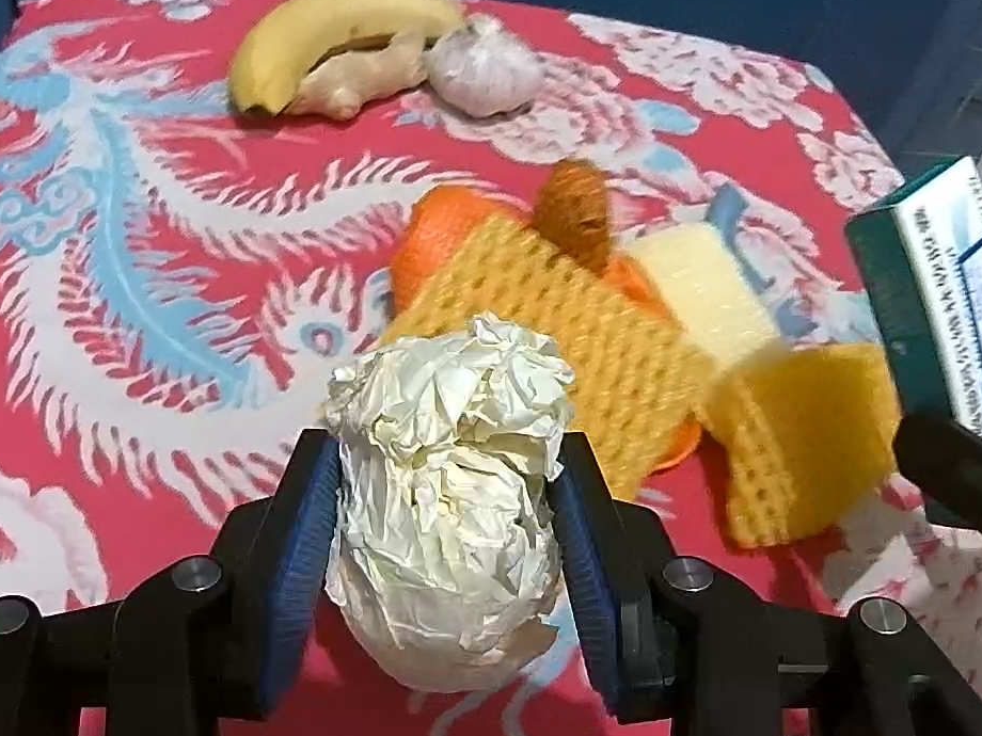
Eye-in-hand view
<question>Suppose someone stood far beyond both objects, looking straight back toward the camera. Which would be farther from them, the crumpled white paper ball or the orange peel?</question>
<answer>the crumpled white paper ball</answer>
<question>Should I tell a person facing the camera to turn to their right from the orange peel to find the banana?</question>
<answer>yes</answer>
<question>If the left half of the photo were blacked out, could you still see the banana?</question>
<answer>no</answer>
<question>If the banana and the orange peel swapped places, would the banana look bigger to the camera afterward?</question>
<answer>yes</answer>
